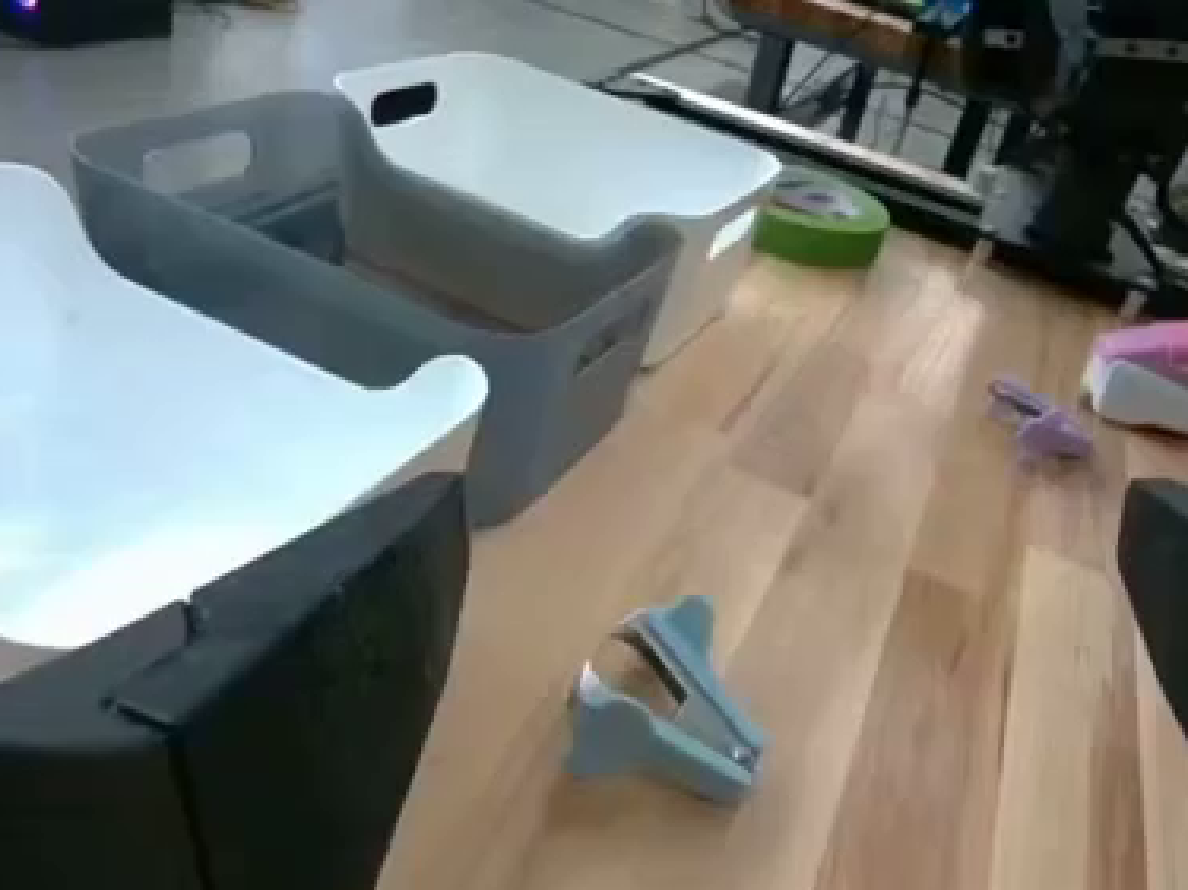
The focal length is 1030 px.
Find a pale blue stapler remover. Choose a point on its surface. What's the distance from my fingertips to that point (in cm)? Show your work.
Where the fingertips would meet: at (802, 543), depth ≈ 11.0 cm
Pale blue stapler remover: at (695, 749), depth ≈ 27.2 cm
Ahead = object depth - fingertip depth = 27.2 - 11.0 = 16.2 cm
Right of the fingertips ≈ -1.3 cm
Down from the fingertips ≈ 8.3 cm
Straight-line distance = √(ahead² + right² + down²) = √(16.2² + (-1.3)² + 8.3²) = 18.2 cm
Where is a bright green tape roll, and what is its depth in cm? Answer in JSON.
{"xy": [822, 223], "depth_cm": 64.3}
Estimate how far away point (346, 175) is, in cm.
47.4
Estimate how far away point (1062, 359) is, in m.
0.611
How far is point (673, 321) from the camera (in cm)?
47.7
